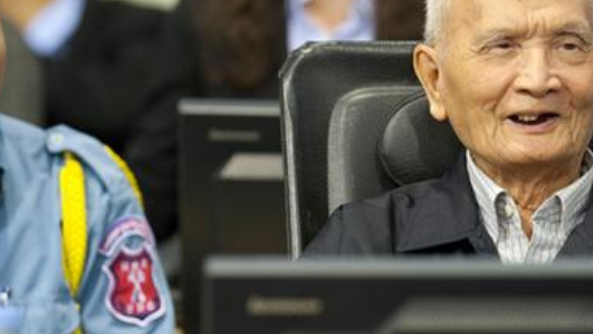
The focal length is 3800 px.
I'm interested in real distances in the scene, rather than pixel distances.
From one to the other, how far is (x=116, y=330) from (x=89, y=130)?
4.24 m

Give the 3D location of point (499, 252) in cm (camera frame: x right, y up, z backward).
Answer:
(27, -11, -497)

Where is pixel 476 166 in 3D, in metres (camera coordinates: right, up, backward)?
(0.24, 0.00, -5.13)

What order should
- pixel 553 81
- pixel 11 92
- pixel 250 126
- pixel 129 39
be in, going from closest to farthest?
pixel 553 81 → pixel 250 126 → pixel 11 92 → pixel 129 39

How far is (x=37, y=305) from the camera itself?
17.1 feet

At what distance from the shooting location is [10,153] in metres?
5.45

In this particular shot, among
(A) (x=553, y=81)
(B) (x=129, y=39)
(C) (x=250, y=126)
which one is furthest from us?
(B) (x=129, y=39)

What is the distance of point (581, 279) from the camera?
122 inches

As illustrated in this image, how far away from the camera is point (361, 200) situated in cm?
505

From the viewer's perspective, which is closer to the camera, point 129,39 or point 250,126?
point 250,126

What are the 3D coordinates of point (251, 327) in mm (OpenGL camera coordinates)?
(-36, -130, -3086)

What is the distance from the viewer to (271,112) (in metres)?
6.05

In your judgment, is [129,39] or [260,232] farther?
[129,39]

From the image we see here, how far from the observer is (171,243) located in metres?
8.27

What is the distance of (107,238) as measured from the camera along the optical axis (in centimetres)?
535

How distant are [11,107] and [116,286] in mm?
2416

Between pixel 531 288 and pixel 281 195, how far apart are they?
3.01 m

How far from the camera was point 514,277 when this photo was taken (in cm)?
307

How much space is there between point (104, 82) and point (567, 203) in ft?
15.3

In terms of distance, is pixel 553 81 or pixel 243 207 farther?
pixel 243 207

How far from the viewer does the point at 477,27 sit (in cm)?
501

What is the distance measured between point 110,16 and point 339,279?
6868 millimetres

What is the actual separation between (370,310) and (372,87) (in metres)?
2.18
